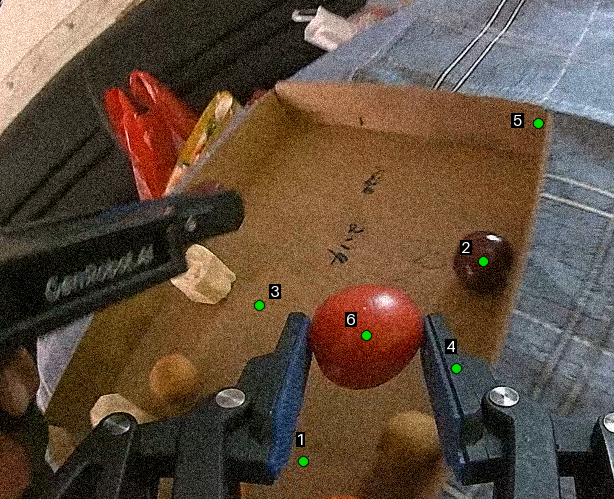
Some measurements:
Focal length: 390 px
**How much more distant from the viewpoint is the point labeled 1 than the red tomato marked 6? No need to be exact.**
around 5 centimetres

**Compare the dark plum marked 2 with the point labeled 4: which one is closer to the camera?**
the point labeled 4

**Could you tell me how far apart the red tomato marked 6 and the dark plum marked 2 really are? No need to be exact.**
around 8 centimetres

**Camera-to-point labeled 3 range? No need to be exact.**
around 22 centimetres

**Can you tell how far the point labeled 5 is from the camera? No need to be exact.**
around 18 centimetres

